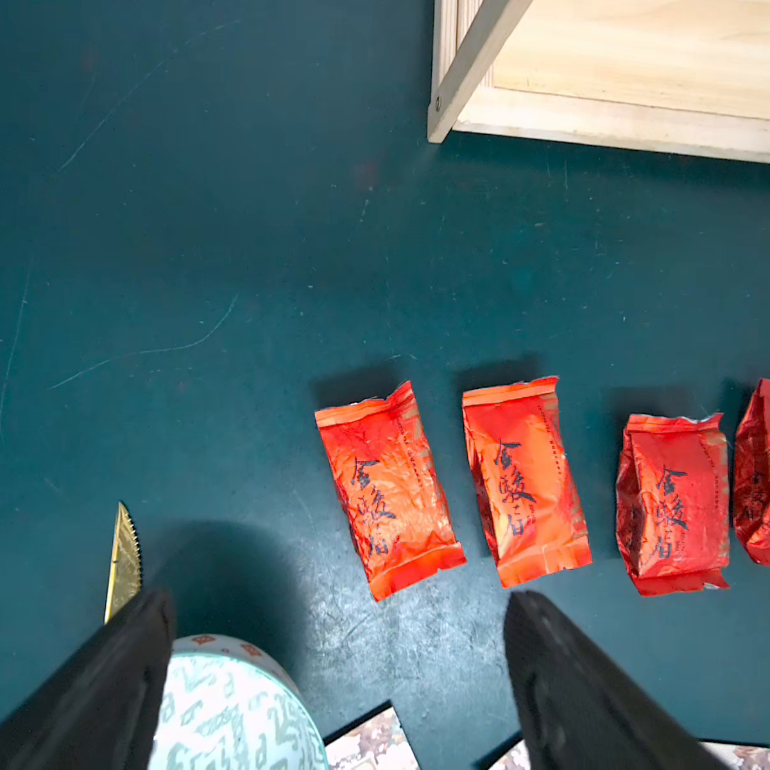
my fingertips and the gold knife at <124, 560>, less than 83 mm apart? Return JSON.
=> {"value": false}
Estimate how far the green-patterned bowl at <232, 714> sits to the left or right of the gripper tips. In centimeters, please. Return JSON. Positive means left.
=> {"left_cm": 5.7}
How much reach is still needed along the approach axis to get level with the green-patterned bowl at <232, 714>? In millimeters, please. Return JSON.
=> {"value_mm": 65}
